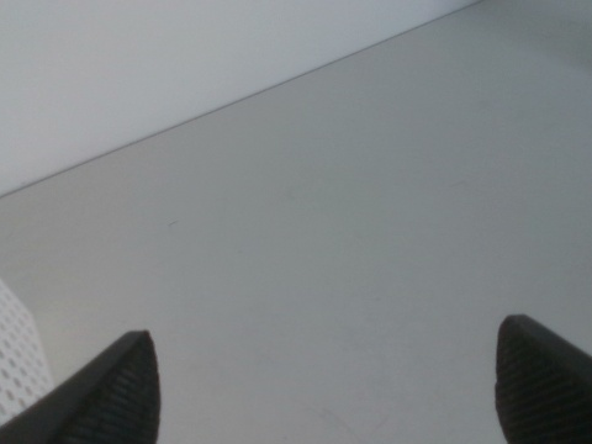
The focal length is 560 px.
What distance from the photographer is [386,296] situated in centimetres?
47.0

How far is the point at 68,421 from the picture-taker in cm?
8.3

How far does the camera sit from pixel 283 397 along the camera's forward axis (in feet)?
1.418

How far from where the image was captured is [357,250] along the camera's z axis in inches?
19.66

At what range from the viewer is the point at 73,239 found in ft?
1.796

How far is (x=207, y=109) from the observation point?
0.599 metres

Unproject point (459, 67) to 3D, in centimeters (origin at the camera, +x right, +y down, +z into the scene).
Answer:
(18.2, -17.3, 61.8)

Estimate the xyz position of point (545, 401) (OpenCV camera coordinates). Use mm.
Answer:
(43, 31, 95)

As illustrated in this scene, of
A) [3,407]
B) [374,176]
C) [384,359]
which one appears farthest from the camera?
[374,176]

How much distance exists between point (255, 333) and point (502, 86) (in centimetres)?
37.1

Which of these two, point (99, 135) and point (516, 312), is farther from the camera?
point (99, 135)

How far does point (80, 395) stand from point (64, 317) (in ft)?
1.459

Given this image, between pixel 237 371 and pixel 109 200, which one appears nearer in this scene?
pixel 237 371

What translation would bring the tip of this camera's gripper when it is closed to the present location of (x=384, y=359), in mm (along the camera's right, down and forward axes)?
(61, 80, 320)

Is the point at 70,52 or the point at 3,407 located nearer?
the point at 3,407

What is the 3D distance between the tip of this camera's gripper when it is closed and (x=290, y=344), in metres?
0.345

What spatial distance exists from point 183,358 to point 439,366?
206 mm

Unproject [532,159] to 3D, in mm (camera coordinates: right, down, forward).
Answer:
(229, -60, 534)

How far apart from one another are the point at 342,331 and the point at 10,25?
1.169 ft

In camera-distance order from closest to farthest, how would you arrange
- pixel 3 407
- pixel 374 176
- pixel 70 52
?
pixel 3 407 → pixel 70 52 → pixel 374 176

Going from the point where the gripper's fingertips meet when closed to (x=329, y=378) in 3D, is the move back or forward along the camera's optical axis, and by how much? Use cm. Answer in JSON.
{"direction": "forward", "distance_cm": 31.7}

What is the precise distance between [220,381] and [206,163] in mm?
235

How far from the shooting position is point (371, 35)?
0.619m

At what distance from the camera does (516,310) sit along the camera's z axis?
44.8 centimetres

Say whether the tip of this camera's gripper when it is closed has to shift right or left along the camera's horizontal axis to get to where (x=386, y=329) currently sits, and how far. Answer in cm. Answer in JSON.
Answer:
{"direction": "right", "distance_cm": 6.5}

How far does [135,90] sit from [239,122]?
0.115 meters

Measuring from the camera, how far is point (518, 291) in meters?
0.457
